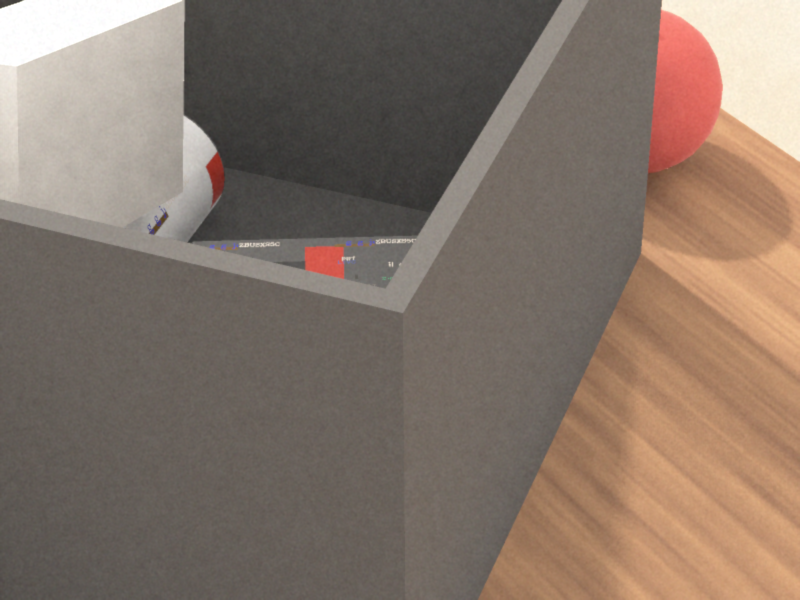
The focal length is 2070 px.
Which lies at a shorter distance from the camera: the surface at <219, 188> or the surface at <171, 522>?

The surface at <171, 522>

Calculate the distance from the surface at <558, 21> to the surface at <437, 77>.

16.8 cm

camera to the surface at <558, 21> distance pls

61.9 cm

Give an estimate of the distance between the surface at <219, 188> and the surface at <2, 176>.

17.6 cm

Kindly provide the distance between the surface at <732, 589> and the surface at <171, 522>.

19.1 cm

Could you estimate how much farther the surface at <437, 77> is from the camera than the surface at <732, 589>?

11.3 cm

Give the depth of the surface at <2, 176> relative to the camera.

63.1 cm

